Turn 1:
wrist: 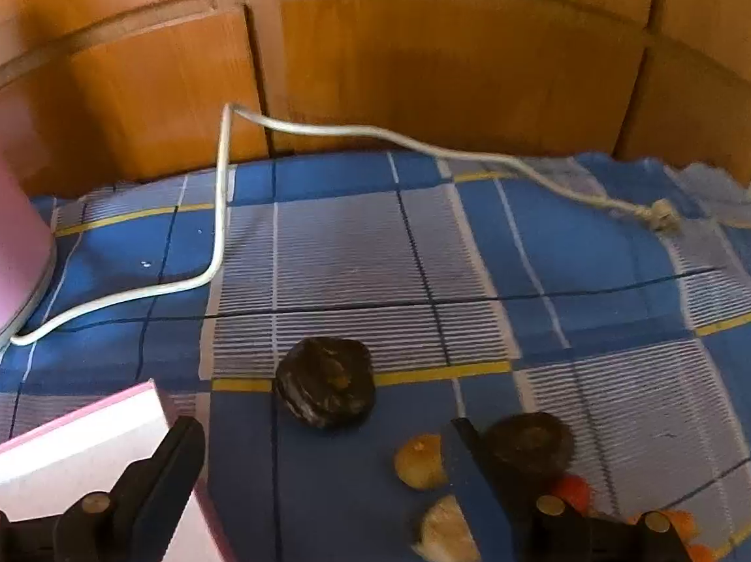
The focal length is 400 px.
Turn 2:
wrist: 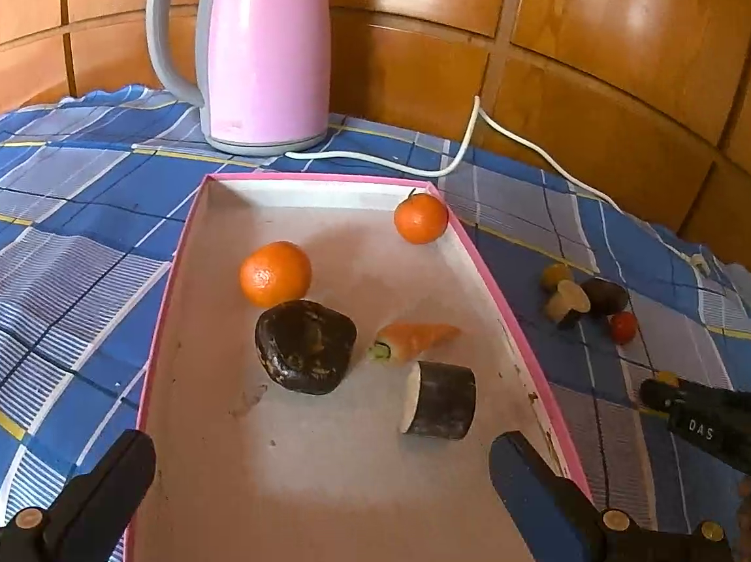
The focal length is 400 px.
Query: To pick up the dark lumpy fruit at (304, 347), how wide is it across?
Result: Best guess: 1.8 inches.
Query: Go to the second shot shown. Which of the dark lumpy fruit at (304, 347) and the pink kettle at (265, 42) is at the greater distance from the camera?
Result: It would be the pink kettle.
